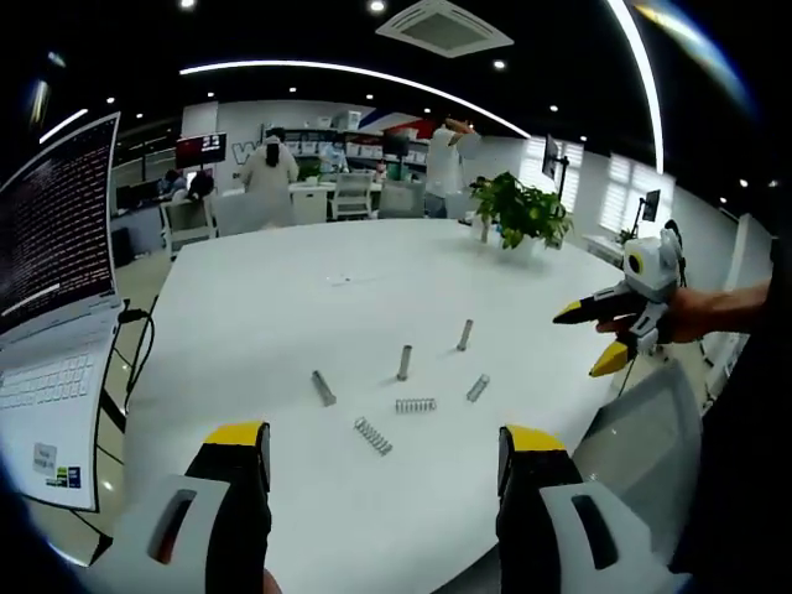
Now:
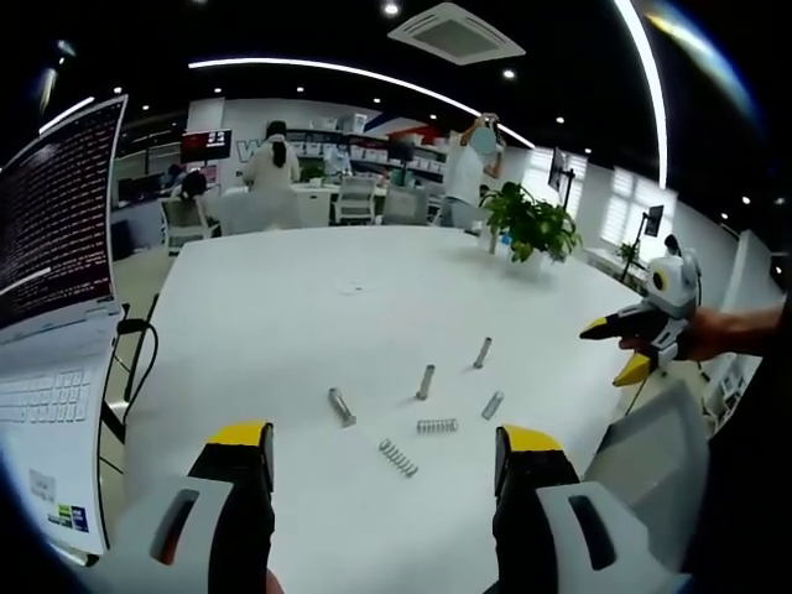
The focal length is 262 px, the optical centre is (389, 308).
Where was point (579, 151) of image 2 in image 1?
[575, 139]
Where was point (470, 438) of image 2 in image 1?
[451, 418]
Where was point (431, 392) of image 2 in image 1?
[410, 373]
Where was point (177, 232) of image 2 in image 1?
[180, 235]
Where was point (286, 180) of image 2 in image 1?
[282, 180]
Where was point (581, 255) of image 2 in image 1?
[580, 242]
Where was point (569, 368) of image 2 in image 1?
[558, 350]
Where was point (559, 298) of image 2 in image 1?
[552, 284]
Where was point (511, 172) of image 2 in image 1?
[508, 162]
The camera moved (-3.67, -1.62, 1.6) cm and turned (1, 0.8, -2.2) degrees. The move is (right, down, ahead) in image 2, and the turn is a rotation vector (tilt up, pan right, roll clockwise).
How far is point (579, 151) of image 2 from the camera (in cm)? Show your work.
Match in image 1: (575, 139)
Lens distortion: too large to triangulate
Depth by eye ≈ 394.1 cm
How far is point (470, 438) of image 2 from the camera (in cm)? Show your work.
Match in image 1: (451, 418)
Lens distortion: too large to triangulate
Depth by eye ≈ 29.7 cm
